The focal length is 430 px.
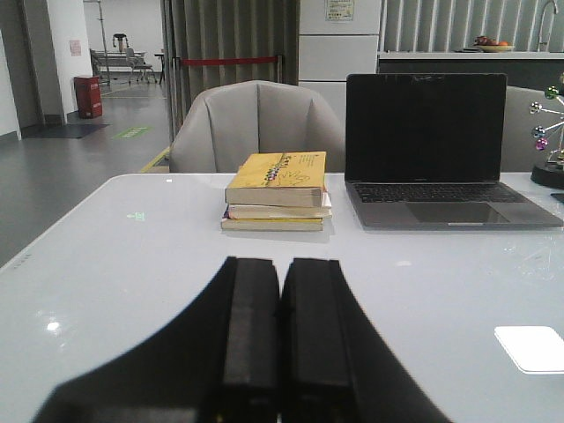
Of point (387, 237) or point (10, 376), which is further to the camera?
point (387, 237)

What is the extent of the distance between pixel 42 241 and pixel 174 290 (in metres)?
0.259

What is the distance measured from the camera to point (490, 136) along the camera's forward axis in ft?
2.723

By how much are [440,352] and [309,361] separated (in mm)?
370

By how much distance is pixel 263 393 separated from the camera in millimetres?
71

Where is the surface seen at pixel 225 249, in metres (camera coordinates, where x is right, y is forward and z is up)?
(-0.080, 0.596, -0.080)

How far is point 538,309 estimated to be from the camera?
459 millimetres

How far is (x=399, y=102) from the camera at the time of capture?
0.816 meters

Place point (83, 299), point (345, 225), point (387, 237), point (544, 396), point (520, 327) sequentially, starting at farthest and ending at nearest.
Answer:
point (345, 225) → point (387, 237) → point (83, 299) → point (520, 327) → point (544, 396)

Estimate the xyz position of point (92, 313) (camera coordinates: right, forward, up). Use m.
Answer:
(-0.201, 0.458, -0.128)

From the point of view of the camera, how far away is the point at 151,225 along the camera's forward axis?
0.678 metres

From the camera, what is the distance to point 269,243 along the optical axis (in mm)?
612

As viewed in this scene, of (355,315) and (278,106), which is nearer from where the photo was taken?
(355,315)

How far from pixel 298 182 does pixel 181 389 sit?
59.0 centimetres

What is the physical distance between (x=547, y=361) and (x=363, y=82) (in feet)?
1.833

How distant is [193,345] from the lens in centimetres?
7.6

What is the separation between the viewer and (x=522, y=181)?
2.868ft

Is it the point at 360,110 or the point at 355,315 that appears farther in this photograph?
the point at 360,110

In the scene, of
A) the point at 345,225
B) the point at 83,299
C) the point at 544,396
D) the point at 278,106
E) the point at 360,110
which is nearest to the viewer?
the point at 544,396

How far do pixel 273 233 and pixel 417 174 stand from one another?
353 millimetres

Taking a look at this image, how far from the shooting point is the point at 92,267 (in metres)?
0.552

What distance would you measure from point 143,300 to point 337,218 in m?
0.332

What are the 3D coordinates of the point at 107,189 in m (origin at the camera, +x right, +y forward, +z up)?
(-0.338, 0.837, 0.004)
